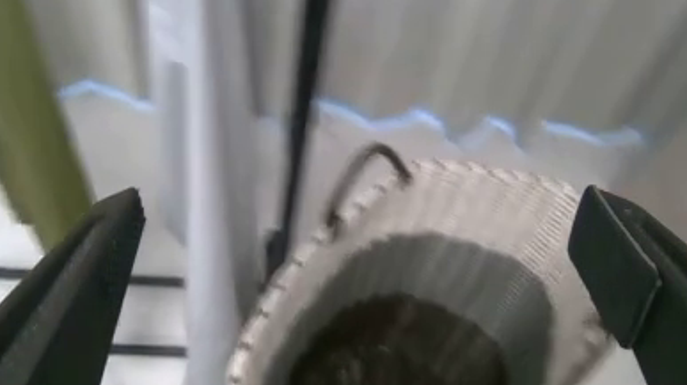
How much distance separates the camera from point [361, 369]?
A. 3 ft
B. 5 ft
A
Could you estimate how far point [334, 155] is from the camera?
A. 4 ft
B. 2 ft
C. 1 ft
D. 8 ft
A
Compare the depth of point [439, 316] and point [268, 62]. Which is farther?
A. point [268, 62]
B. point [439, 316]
A
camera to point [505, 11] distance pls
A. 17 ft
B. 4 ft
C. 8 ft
B
